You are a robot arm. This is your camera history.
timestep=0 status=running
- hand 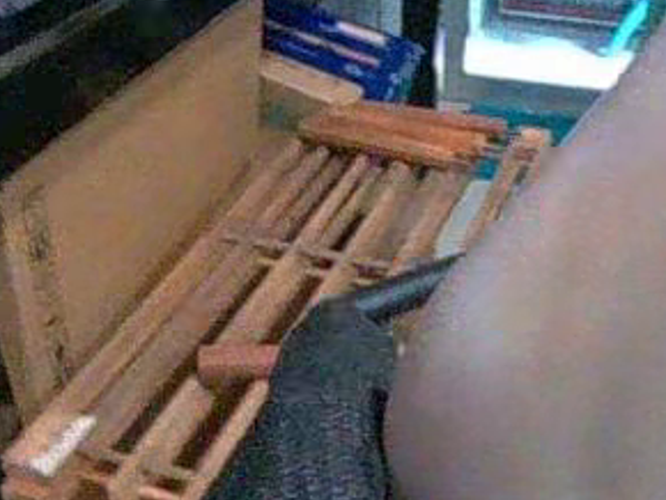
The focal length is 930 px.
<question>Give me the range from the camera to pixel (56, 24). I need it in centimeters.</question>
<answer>57.1 centimeters</answer>
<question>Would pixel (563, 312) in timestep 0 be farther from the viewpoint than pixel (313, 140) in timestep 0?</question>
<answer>no</answer>
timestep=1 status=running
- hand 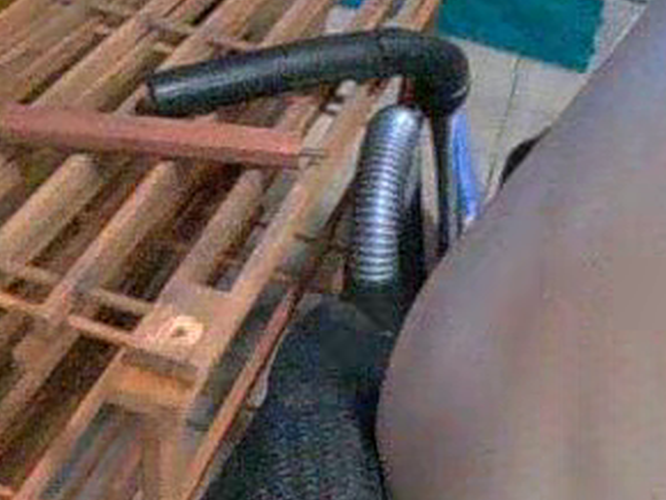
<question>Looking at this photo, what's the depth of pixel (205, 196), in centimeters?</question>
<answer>55.1 centimeters</answer>
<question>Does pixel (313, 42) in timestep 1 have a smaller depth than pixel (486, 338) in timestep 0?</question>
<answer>no</answer>
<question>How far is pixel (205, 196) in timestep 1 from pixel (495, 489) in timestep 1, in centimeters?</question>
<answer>49.9 centimeters</answer>
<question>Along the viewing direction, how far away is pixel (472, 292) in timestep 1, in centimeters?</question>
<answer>6.0 centimeters</answer>
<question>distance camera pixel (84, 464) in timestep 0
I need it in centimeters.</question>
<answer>59.9 centimeters</answer>
